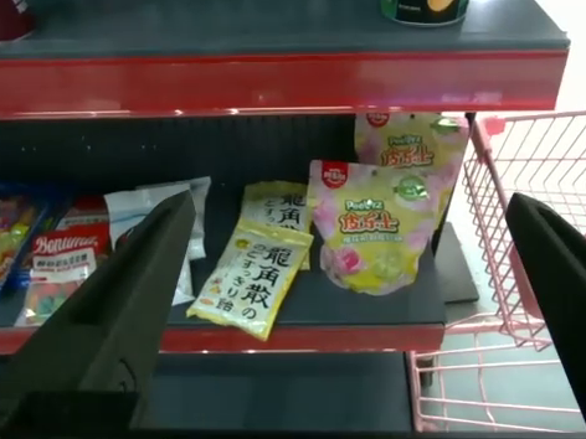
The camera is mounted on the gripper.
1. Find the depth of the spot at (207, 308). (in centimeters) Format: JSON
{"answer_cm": 60}
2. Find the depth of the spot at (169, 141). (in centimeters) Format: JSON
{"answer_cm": 73}
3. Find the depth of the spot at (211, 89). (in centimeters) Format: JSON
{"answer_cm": 30}
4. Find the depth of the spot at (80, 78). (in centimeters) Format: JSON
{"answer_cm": 30}
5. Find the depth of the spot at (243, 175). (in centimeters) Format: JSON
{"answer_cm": 77}
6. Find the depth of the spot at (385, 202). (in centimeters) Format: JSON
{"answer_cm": 53}
